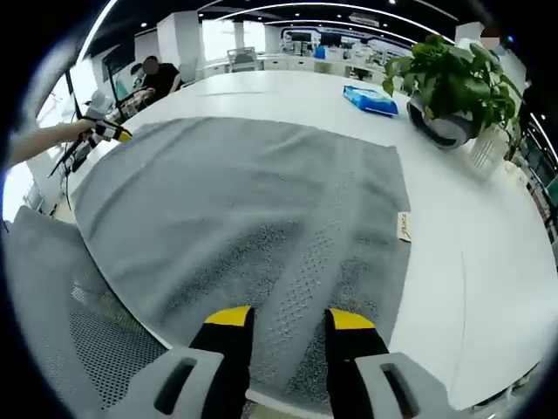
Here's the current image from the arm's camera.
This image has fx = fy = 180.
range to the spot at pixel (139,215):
7 inches.
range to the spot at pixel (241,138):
10 inches.
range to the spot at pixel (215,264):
6 inches.
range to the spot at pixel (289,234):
6 inches.
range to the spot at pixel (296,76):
26 inches.
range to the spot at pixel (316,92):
18 inches.
